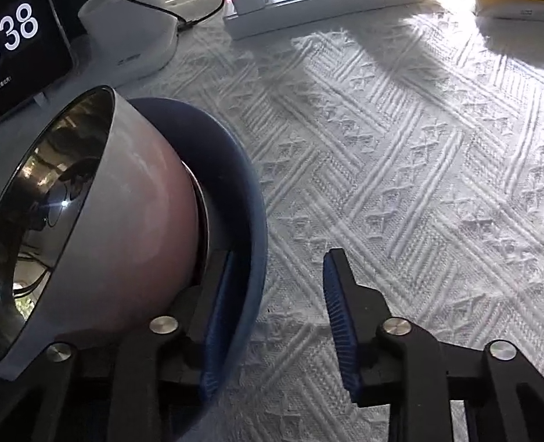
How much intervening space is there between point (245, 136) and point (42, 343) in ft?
0.627

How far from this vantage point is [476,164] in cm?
18.0

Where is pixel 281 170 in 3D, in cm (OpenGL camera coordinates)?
(0.6, 3.1, -21.8)

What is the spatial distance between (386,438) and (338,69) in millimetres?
238

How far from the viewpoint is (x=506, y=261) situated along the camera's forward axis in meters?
0.153

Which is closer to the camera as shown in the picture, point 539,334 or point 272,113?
point 539,334

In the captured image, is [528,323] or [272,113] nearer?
[528,323]

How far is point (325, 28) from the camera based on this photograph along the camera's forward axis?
0.265m

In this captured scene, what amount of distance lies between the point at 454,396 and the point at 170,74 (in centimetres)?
32.0

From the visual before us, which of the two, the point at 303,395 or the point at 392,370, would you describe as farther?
the point at 303,395

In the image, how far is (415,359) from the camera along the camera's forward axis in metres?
0.071

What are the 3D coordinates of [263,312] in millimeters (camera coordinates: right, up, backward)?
(-5, -48, -182)

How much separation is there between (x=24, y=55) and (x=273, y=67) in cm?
30.7

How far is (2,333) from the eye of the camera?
0.371ft

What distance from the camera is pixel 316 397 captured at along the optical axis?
15.5cm

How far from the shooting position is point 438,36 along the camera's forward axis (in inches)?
9.08

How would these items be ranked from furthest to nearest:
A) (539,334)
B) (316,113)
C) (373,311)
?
(316,113)
(539,334)
(373,311)

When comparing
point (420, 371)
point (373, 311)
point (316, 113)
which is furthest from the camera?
point (316, 113)

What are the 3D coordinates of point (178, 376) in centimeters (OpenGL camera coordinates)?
(-2.0, -3.5, -7.2)

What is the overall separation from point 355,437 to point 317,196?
0.132m

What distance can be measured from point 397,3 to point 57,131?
0.930 feet

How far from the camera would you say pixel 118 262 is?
0.085 meters

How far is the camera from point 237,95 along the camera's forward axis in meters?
0.260
